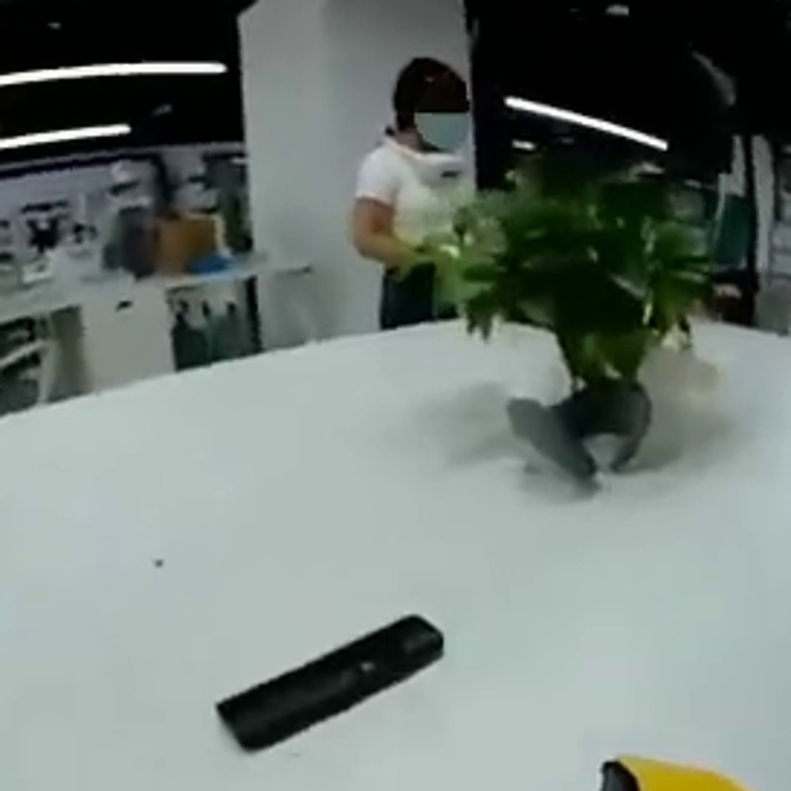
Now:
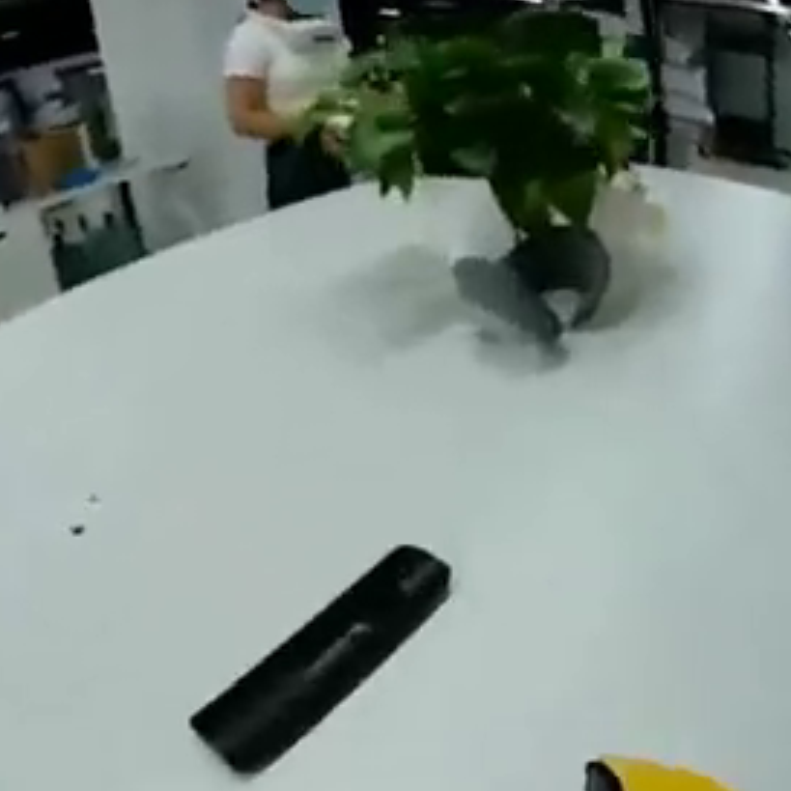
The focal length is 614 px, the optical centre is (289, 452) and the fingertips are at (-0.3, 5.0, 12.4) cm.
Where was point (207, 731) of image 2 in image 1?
[229, 715]
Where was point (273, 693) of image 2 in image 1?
[289, 699]
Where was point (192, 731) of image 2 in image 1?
[216, 714]
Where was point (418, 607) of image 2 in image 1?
[415, 661]
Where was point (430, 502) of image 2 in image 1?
[447, 590]
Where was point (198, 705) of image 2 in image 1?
[225, 696]
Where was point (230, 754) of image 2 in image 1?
[246, 738]
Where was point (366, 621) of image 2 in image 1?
[373, 662]
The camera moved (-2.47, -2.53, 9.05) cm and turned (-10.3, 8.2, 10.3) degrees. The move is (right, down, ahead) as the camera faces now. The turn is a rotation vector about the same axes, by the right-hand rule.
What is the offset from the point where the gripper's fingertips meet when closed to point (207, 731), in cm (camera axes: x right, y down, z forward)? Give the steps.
Same point in image 1: (229, 715)
Lens distortion: large, but it mostly cancels out here
With the camera's turn undone = (229, 715) rotated by (10.3, -8.2, -10.3) degrees = (182, 610)
Shift in y = 610 - 731 = -121 px
Pixels from centre = 610 - 452 = 158 px
Depth = (focal length * move down - pixels from centre * move ahead) / shift = (614 * (-2.53) - 158 * 9.05) / (-121) = (-1553.42 - 1429.9) / (-121) = -2983.32 / (-121) = 24.7 cm
Right of the camera: about -3.6 cm
Down from the camera: about 12.1 cm
Offset = (right, down, depth) - fingertips = (-3.6, 12.1, 24.7) - (-0.3, 5.0, 12.4) = (-3.3, 7.1, 12.3) cm
Between the fingers? no
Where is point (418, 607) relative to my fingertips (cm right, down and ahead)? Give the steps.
Same point in image 1: (415, 661)
Lens distortion: too large to triangulate
Depth by eye: about 29.8 cm
Right of the camera: about 6.5 cm
Down from the camera: about 7.8 cm
Offset = (right, down, depth) - fingertips = (6.5, 7.8, 29.8) - (-0.3, 5.0, 12.4) = (6.8, 2.8, 17.4) cm
Between the fingers? no
